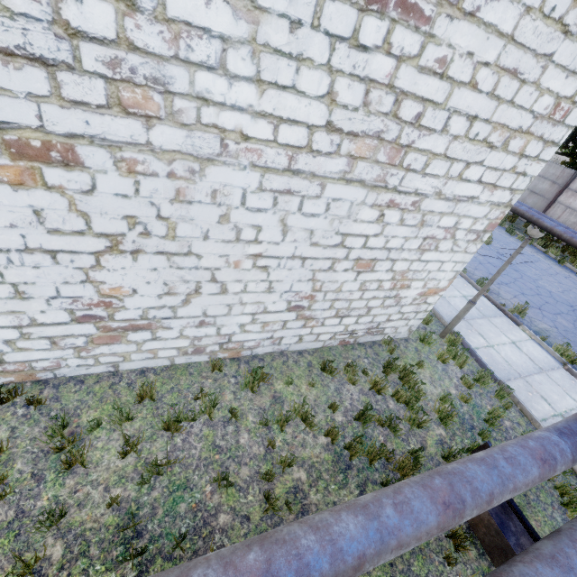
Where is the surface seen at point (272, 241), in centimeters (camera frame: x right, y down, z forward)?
(-22, -67, 406)

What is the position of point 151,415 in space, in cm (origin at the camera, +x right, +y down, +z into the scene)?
(-212, 196, 446)

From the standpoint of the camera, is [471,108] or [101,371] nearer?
[471,108]

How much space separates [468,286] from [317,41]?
10286 millimetres

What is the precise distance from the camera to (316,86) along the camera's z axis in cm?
294

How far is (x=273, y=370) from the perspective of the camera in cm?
564

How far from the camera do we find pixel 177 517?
143 inches

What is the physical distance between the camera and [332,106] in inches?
123

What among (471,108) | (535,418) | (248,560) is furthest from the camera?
(535,418)

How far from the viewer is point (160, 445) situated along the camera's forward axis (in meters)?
4.18

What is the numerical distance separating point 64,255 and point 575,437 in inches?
304

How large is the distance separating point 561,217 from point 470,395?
63.3ft

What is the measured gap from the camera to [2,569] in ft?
9.76

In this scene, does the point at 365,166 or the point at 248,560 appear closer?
the point at 248,560

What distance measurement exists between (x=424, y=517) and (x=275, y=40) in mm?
5053

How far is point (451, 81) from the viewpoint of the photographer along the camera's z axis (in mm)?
3344

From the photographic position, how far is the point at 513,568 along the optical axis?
3141 millimetres

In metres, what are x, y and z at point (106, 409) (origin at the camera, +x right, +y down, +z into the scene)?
(-2.74, 1.83, 4.36)

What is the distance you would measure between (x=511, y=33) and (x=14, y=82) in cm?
487

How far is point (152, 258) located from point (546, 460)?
6.16 meters

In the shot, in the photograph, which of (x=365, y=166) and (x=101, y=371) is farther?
(x=101, y=371)

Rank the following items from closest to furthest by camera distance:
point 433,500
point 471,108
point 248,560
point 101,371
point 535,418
point 248,560 < point 433,500 < point 471,108 < point 101,371 < point 535,418

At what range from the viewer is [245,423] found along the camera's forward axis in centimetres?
473
